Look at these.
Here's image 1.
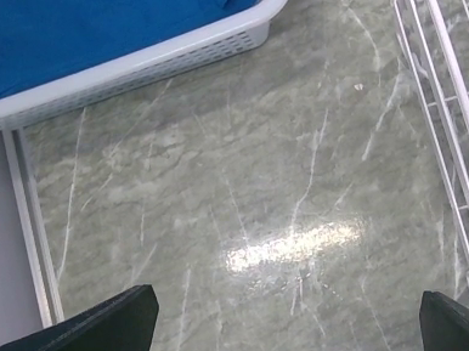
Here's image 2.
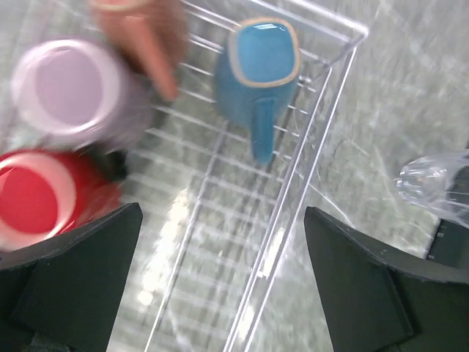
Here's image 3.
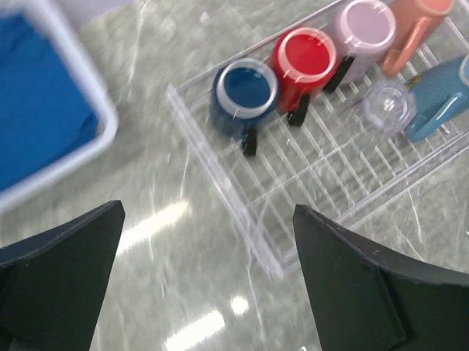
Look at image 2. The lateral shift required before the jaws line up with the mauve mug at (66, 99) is 12.2 centimetres to the left.
